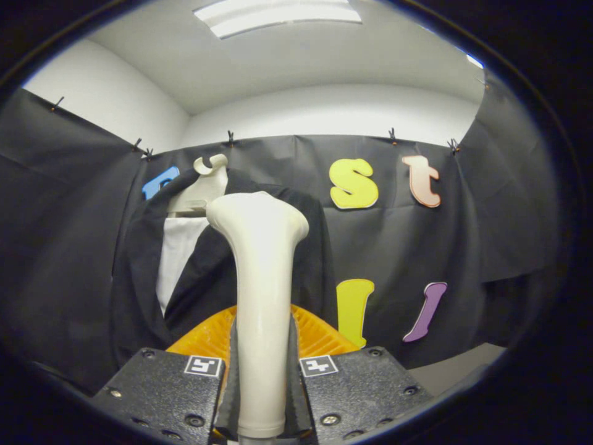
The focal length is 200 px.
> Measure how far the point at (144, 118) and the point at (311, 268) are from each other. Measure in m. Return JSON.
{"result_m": 2.056}
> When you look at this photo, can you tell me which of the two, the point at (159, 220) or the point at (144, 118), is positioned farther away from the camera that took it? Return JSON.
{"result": "point at (144, 118)"}
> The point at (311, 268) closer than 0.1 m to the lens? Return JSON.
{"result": false}
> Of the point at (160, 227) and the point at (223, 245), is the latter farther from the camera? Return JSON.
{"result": false}
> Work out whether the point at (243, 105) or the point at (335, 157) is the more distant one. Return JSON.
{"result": "point at (243, 105)"}
